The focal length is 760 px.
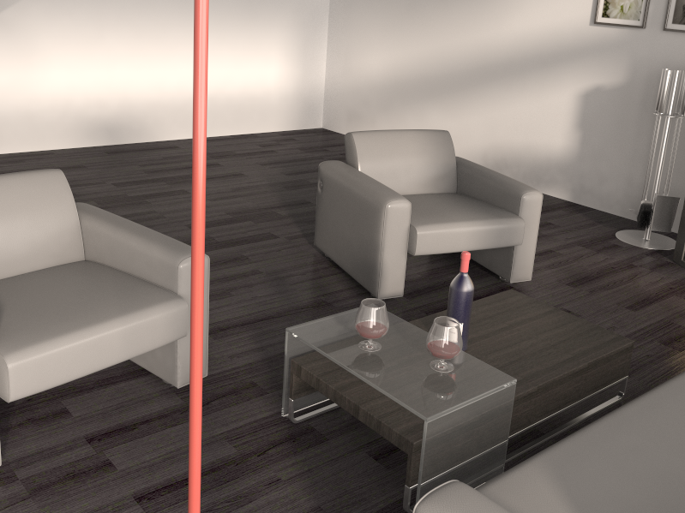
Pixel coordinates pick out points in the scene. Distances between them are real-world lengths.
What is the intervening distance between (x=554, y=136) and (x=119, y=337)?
14.1 feet

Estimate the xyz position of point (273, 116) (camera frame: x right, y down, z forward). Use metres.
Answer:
(-0.70, -1.42, 7.62)

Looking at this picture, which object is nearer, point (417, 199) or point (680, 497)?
point (680, 497)

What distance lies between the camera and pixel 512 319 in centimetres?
306

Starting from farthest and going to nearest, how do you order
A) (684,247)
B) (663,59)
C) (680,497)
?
(663,59), (684,247), (680,497)

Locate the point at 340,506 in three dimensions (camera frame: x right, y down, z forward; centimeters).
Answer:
(0, 74, 232)

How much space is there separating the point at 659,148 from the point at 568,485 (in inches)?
158

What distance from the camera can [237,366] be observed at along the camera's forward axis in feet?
10.1

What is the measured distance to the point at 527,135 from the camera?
19.8 feet

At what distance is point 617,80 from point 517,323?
3.05 m

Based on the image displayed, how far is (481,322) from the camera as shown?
302 cm

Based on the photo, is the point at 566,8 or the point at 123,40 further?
the point at 123,40

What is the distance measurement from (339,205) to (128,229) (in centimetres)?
137

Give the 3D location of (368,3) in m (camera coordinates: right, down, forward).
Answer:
(0.25, -2.44, 7.19)

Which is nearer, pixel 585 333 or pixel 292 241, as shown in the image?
pixel 585 333

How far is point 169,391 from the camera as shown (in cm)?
287

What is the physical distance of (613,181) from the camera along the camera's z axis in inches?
217

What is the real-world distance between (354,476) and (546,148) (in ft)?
13.4

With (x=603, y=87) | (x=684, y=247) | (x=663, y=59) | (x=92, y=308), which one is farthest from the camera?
(x=603, y=87)

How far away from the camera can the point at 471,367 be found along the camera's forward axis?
8.01ft

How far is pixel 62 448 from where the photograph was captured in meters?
2.51

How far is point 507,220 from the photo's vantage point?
12.5 ft

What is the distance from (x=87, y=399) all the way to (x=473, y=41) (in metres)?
4.66
